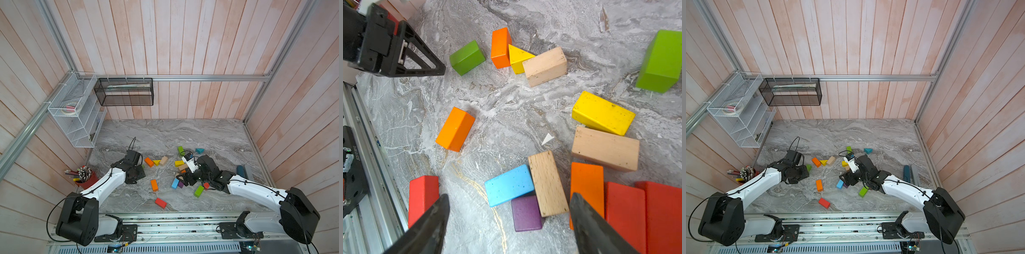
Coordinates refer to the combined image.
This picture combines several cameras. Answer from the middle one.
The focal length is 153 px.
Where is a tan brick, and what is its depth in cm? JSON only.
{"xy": [548, 184], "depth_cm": 16.6}
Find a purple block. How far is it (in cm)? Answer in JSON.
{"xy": [526, 213], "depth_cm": 16.5}
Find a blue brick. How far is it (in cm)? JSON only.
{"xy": [509, 185], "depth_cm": 18.0}
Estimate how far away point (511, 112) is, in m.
0.245
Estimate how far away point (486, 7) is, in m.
0.366
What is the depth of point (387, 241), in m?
0.237
